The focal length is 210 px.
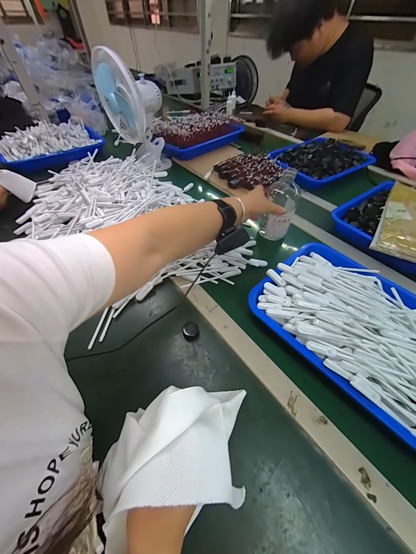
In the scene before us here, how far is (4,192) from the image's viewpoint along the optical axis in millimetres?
586

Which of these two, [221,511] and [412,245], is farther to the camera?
[412,245]

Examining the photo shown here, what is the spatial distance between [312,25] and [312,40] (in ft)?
0.199

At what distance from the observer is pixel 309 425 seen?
303mm

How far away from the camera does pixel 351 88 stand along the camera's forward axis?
1026mm

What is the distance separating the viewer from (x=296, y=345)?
0.345 meters

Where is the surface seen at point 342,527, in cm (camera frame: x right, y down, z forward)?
(15.9, 29.6, 24.5)

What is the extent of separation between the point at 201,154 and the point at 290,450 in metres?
0.938

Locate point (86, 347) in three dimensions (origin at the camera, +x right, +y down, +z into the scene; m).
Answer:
(-0.214, 0.124, 0.366)

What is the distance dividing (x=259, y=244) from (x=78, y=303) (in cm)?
47.9

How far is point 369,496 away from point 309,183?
76.2cm

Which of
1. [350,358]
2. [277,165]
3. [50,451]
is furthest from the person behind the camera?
[277,165]

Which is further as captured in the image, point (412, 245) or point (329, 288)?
point (412, 245)

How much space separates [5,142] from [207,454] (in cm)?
119.0

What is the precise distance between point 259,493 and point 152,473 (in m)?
0.164

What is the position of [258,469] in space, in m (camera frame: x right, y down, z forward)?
(0.068, 0.257, 0.277)

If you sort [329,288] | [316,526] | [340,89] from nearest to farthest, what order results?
[316,526], [329,288], [340,89]

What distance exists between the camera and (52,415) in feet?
0.667

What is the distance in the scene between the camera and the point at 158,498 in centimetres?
17.7

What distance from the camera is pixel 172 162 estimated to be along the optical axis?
852 mm

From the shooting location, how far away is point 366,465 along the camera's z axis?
276mm

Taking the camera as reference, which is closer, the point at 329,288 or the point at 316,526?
the point at 316,526

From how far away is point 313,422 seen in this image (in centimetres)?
30.6
